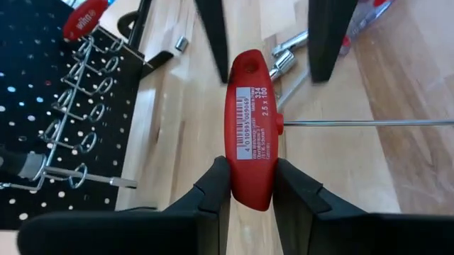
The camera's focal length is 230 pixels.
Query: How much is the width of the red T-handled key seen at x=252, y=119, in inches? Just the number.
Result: 1.1
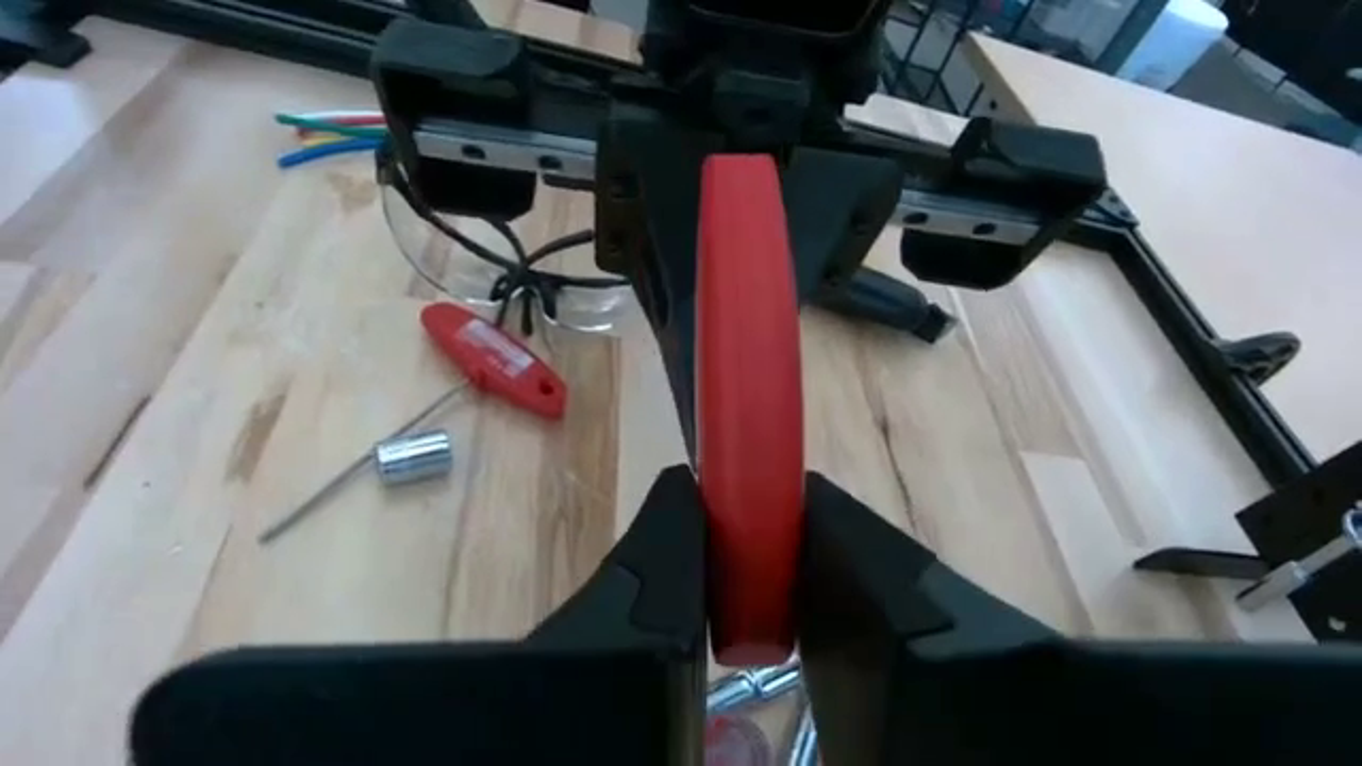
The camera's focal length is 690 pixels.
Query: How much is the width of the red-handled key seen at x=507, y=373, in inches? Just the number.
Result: 1.0
